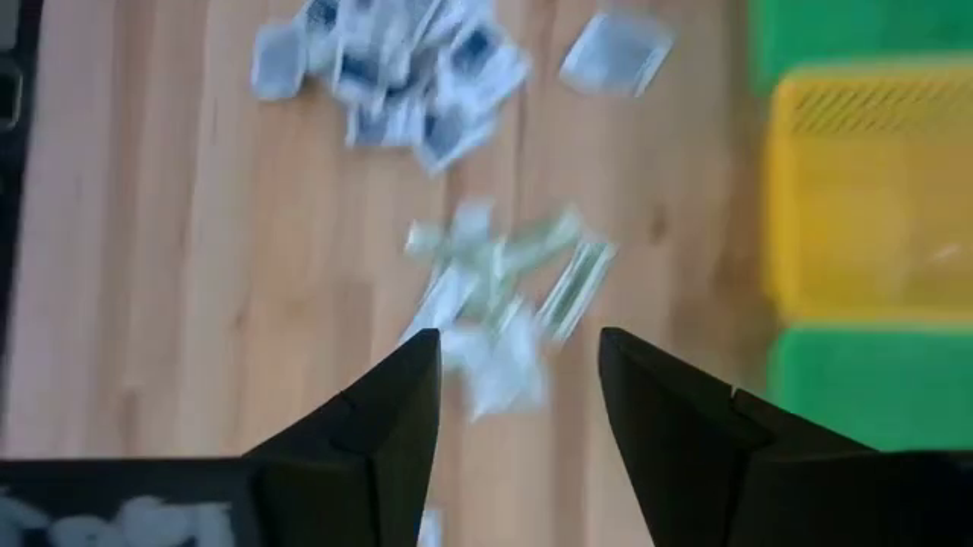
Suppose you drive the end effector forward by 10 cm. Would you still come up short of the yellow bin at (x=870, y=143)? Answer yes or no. yes
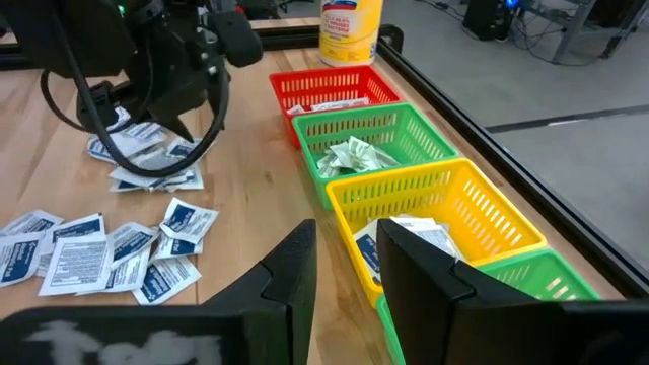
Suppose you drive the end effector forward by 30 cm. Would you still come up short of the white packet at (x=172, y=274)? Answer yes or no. no
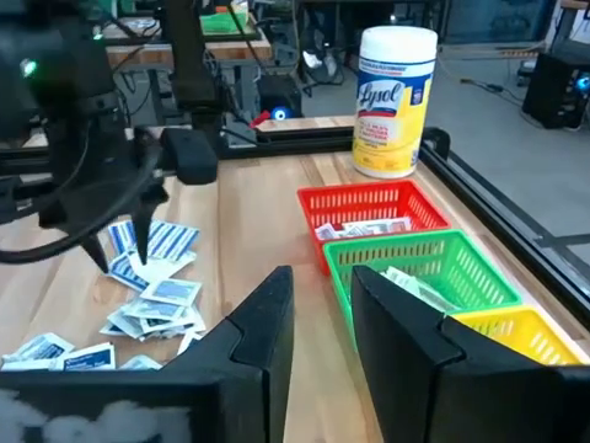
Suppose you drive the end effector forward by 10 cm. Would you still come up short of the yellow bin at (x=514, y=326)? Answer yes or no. yes
